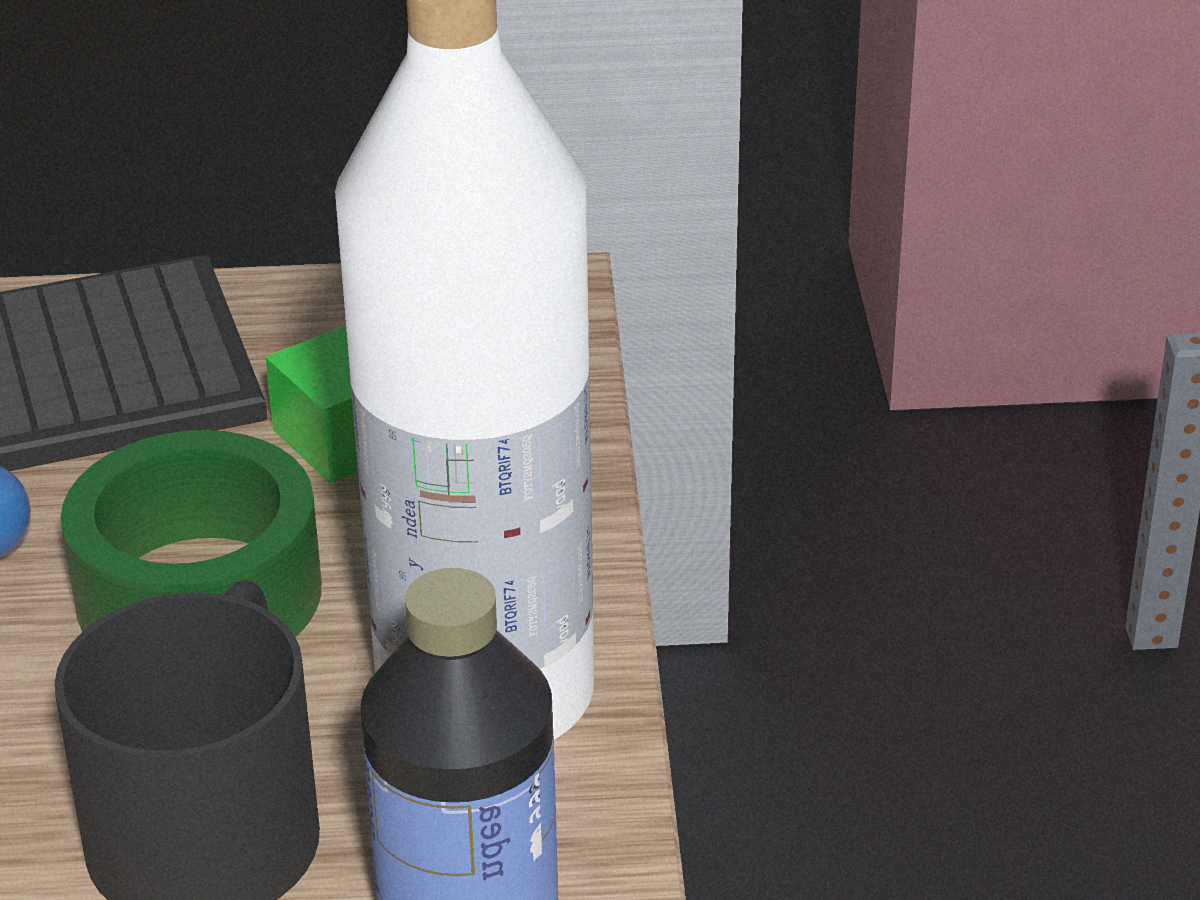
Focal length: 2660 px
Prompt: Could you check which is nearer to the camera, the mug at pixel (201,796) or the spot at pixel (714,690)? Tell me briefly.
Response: The mug at pixel (201,796), it seems.

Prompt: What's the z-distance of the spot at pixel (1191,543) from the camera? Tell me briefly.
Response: Somewhere near 235 cm.

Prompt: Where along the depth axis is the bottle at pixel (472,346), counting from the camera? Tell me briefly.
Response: It's 92 cm away.

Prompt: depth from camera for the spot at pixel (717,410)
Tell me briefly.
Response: Estimated at 228 cm.

